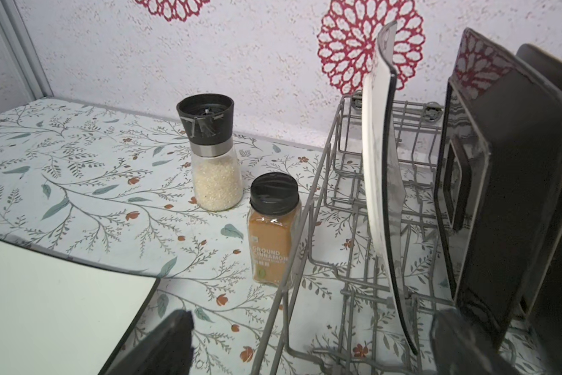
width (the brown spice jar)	1.6 inches
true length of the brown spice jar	4.1 inches
